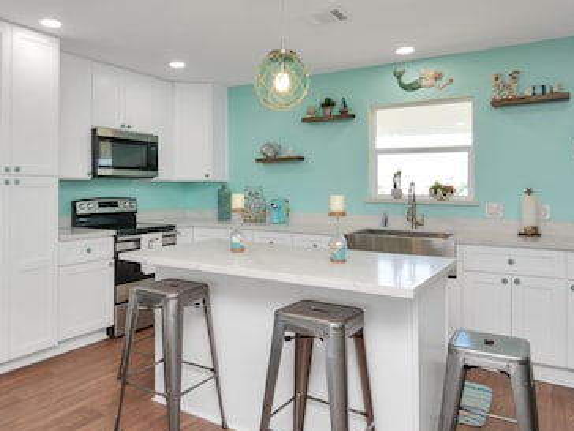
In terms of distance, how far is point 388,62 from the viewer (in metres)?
4.37

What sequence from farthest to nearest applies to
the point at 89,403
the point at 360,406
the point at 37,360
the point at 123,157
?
the point at 123,157
the point at 37,360
the point at 89,403
the point at 360,406

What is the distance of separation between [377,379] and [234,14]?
2.29 meters

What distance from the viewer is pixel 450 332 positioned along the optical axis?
12.0 ft

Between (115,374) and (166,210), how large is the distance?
7.65 ft

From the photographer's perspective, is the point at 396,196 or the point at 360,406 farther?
the point at 396,196

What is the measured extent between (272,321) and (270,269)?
43 centimetres

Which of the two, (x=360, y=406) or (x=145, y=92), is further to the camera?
(x=145, y=92)

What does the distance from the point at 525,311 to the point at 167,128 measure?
3523 mm

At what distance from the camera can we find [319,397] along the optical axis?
7.81ft

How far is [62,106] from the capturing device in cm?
370

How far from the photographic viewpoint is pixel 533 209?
386 centimetres

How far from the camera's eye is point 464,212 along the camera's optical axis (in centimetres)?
422

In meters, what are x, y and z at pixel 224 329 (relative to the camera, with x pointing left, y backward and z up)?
(0.35, -2.61, -0.61)

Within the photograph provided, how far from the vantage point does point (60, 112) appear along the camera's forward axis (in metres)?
3.69

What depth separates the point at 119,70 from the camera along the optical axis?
4266 millimetres

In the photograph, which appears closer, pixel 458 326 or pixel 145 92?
pixel 458 326

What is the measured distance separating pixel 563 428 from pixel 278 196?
120 inches

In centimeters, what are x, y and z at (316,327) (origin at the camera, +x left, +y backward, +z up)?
(-10, -197, -44)

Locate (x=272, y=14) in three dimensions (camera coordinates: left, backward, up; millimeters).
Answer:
(106, -3054, 1305)

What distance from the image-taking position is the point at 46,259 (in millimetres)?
3339

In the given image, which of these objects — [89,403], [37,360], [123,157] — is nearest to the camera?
[89,403]

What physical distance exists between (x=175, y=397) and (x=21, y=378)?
1.52 meters
